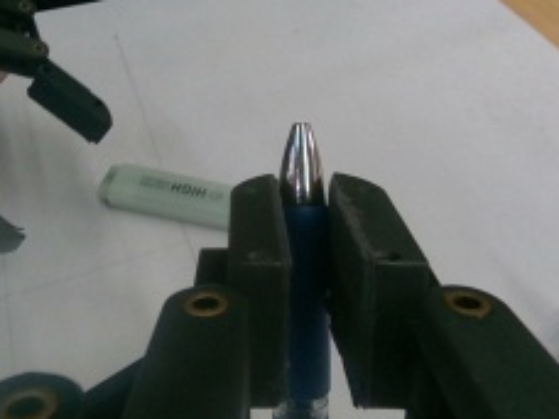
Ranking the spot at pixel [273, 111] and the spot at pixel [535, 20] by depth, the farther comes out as the spot at pixel [535, 20].
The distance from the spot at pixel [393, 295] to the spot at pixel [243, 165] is 25 centimetres.
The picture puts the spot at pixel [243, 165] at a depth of 31 centimetres.
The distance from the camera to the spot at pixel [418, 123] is 34 centimetres.
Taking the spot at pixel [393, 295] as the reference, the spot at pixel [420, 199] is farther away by 23 centimetres.
